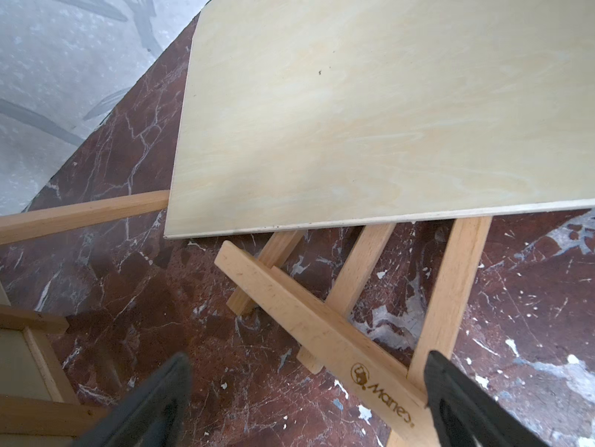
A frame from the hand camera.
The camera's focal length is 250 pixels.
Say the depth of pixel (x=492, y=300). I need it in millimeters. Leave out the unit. 165
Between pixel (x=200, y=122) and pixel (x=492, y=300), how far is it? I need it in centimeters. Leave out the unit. 31.2
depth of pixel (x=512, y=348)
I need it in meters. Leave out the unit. 0.156
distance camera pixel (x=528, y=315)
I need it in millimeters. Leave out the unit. 156
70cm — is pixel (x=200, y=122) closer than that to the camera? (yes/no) Yes.
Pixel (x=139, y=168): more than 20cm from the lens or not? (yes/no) Yes.
